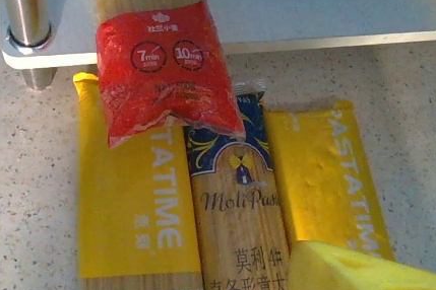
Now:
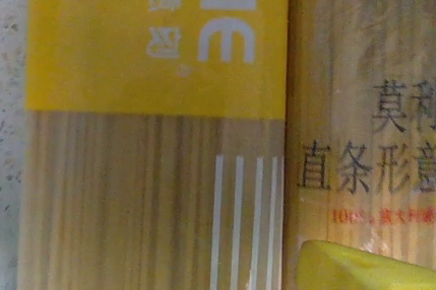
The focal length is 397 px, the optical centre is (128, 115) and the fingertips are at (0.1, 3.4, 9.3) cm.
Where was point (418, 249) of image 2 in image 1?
out of view
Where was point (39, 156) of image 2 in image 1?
out of view
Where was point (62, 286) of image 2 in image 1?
out of view
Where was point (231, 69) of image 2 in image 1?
[173, 250]
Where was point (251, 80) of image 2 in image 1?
[182, 254]
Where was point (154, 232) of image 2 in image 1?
out of view
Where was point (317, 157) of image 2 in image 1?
[216, 287]
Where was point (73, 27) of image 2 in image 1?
[101, 237]
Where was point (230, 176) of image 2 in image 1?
out of view
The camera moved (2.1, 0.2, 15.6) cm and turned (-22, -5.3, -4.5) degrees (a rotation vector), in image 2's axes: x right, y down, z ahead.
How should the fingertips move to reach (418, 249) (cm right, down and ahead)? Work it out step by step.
In image 1: out of view, so can't triangulate
Depth by eye ≈ 11.3 cm
Right of the camera ≈ 8.4 cm
Down from the camera ≈ 3.9 cm
From the fingertips = (right, down, depth) - fingertips = (8.4, 3.9, 11.3) - (0.1, 3.4, 9.3) = (8.3, 0.5, 2.0) cm
Would closing now pinch that exact spot? no
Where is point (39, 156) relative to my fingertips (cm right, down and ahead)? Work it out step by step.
In image 1: out of view, so can't triangulate
Depth by eye ≈ 11.8 cm
Right of the camera = (x - centre x) * depth / focal length = (39 - 128) * 11.8 / 397 = -2.6 cm
Down from the camera = (y - centre y) * depth / focal length = (156 - 115) * 11.8 / 397 = 1.2 cm
From the fingertips = (right, down, depth) - fingertips = (-2.6, 1.2, 11.8) - (0.1, 3.4, 9.3) = (-2.7, -2.2, 2.5) cm
Would closing now pinch that exact spot? no
